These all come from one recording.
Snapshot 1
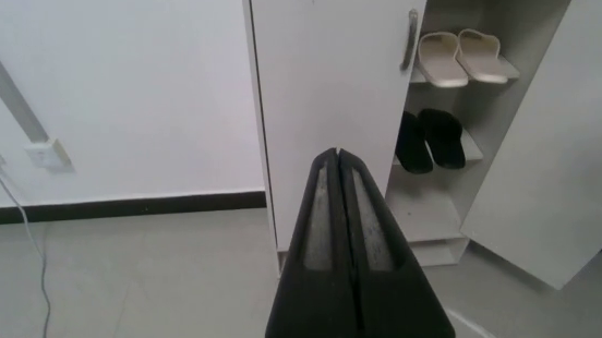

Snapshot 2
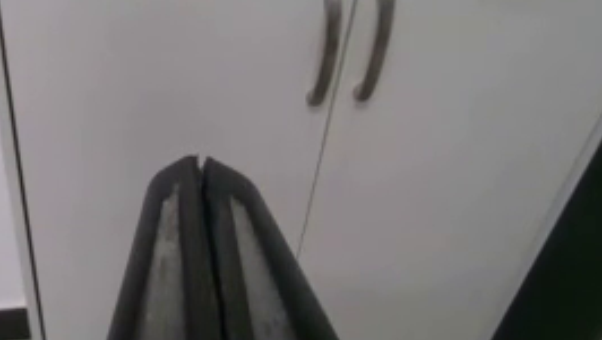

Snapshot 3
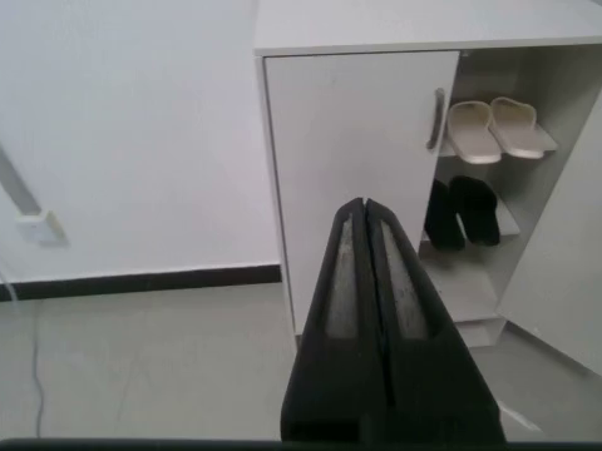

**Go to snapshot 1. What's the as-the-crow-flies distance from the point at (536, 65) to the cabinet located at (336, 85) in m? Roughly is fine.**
Approximately 0.39m

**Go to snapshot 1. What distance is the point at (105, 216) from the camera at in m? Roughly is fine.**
Approximately 1.23m

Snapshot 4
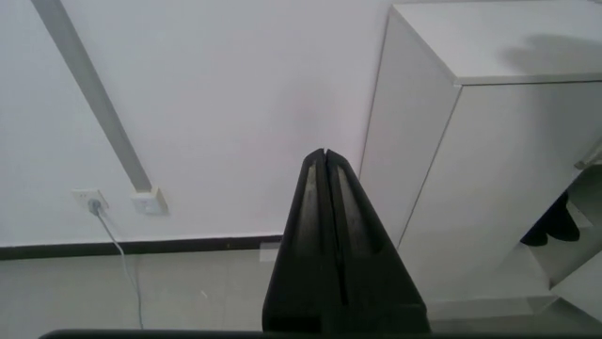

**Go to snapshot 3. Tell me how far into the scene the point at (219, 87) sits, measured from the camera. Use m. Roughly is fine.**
Approximately 0.88m

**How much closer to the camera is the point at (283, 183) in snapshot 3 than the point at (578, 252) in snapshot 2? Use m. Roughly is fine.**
0.41m

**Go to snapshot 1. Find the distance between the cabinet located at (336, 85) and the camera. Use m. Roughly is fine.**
Approximately 0.62m

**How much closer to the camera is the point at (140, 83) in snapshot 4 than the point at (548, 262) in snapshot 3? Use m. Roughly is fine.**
0.17m

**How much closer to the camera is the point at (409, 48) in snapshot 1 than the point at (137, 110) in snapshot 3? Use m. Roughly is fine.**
0.33m

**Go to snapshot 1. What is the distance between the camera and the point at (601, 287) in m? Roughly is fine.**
Approximately 1.07m

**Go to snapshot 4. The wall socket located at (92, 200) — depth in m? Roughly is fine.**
Approximately 0.92m

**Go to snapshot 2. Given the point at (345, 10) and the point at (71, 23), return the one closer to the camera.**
The point at (71, 23)

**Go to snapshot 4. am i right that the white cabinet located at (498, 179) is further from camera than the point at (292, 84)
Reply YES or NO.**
NO

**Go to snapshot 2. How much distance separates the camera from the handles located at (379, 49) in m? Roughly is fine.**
Approximately 0.62m

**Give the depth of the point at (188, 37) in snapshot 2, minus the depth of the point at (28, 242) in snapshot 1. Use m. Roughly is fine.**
-0.62m

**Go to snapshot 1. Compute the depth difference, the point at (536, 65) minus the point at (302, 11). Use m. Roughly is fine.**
Approximately 0.14m

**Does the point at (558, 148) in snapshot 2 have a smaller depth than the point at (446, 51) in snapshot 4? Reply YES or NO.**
NO

